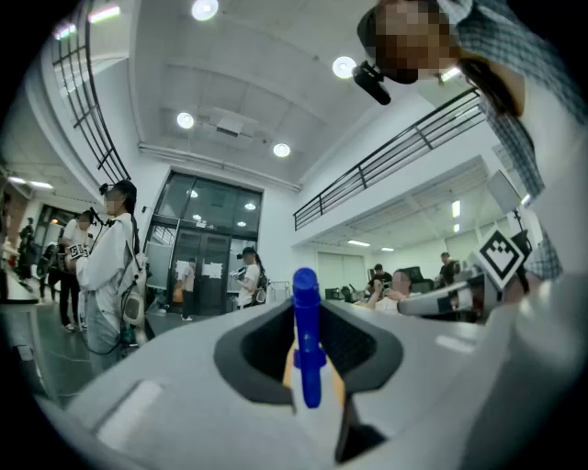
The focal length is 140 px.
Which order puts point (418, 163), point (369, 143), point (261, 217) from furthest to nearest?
point (261, 217)
point (369, 143)
point (418, 163)

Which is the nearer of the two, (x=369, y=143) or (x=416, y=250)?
(x=369, y=143)

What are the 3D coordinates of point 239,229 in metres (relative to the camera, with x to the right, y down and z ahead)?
(-1.633, -0.094, 3.766)

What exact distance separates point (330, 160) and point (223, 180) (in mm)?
3216

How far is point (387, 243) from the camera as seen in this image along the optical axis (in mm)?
4485

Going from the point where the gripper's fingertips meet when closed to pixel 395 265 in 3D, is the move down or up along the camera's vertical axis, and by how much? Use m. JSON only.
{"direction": "down", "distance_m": 1.223}

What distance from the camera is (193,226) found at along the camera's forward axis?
308.6cm

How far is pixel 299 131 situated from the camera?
3.351 meters

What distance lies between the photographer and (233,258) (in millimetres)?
3461

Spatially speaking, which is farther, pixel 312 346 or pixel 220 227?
pixel 220 227

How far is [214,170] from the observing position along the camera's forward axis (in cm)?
346.9

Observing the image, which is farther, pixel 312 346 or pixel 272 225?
pixel 272 225

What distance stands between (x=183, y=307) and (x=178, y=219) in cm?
211.8

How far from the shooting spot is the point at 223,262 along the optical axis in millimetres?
3281

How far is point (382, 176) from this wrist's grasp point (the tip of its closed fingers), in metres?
3.028

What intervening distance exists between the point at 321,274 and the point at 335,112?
188.24 inches

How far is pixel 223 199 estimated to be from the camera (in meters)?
3.740

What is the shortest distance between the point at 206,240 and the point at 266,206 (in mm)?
1991

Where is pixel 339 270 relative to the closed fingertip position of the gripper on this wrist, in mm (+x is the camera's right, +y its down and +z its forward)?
(1586, 1339, 4858)

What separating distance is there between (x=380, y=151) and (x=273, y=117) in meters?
2.718

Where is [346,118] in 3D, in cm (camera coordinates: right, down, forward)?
(130.9, -300.8, 290.9)

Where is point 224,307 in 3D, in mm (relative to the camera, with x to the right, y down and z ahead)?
(-1768, 1837, 2933)

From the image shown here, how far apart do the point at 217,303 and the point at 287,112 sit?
5029mm

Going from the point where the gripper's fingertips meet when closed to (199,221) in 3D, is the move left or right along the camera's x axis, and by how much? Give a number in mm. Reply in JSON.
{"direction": "left", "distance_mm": 2556}

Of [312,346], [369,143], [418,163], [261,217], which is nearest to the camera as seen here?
[312,346]

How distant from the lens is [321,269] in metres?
4.539

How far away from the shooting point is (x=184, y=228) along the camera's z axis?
9.647 ft
